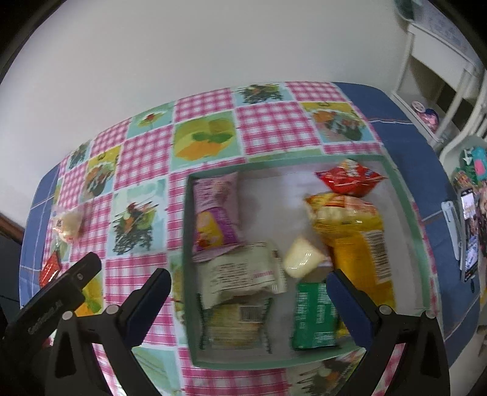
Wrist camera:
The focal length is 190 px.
To lose sight of the yellow bag at (356,235) as quickly as possible by panning, which way should the camera go, right or left?
left
After turning this image 90 degrees to the right, is the green-rimmed tray at (405,195) in the bottom or top half?
bottom
Would turning the camera left reduce the error in centring the green-rimmed tray at (405,195)?
no
